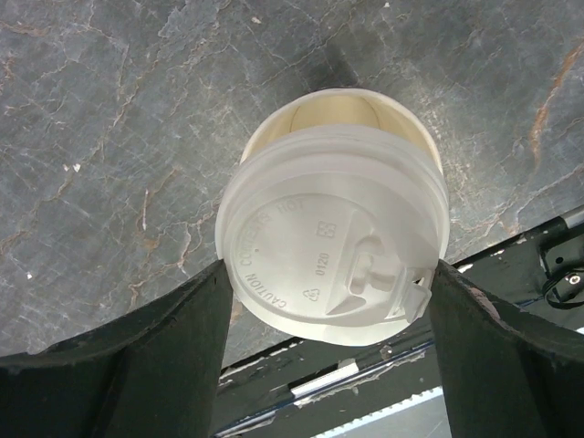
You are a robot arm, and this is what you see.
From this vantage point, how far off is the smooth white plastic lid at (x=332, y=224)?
5.1 inches.
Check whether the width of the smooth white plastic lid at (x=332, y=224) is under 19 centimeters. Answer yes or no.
Yes.
